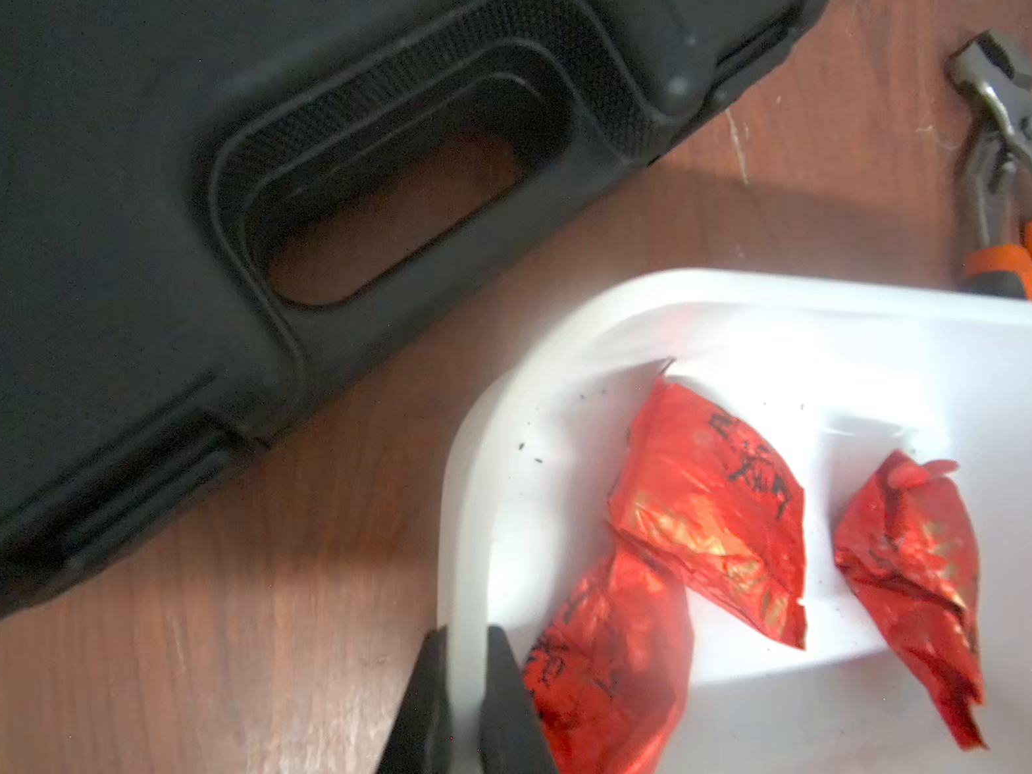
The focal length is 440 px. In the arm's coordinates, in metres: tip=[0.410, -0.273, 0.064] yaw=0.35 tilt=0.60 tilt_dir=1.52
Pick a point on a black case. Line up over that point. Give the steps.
Black case: pixel (92, 139)
Spot straight below the gripper: (430, 569)
Error right in the picture ≈ -0.065 m
Error up in the picture ≈ 0.084 m
Picture right, in the arm's axes = (cos(yaw), sin(yaw)) = (cos(0.35), sin(0.35)) = (0.939, 0.343)
Picture up, in the arm's axes = (-sin(yaw), cos(yaw)) = (-0.343, 0.939)
Move = error right × picture right + error up × picture up = -0.065 × (0.939, 0.343) + 0.084 × (-0.343, 0.939) = (-0.090, 0.057) m
Target = tip + move = (0.410, -0.273) + (-0.090, 0.057) = (0.320, -0.216) m
Distance to move = √((-0.090)² + 0.057²) = 0.107 m
Lined up before the move (within 0.02 m)? 0.107 ≥ 0.02, so no
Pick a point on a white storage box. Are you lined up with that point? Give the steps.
White storage box: pixel (855, 372)
Spot straight below the gripper: (430, 569)
Error right in the picture ≈ 0.169 m
Error up in the picture ≈ 0.062 m
Picture right, in the arm's axes = (cos(yaw), sin(yaw)) = (cos(0.35), sin(0.35)) = (0.939, 0.343)
Picture up, in the arm's axes = (-sin(yaw), cos(yaw)) = (-0.343, 0.939)
Move = error right × picture right + error up × picture up = 0.169 × (0.939, 0.343) + 0.062 × (-0.343, 0.939) = (0.137, 0.116) m
Target = tip + move = (0.410, -0.273) + (0.137, 0.116) = (0.547, -0.157) m
Distance to move = √(0.137² + 0.116²) = 0.180 m
Lined up (within 0.02 m)? 0.180 ≥ 0.02, so no
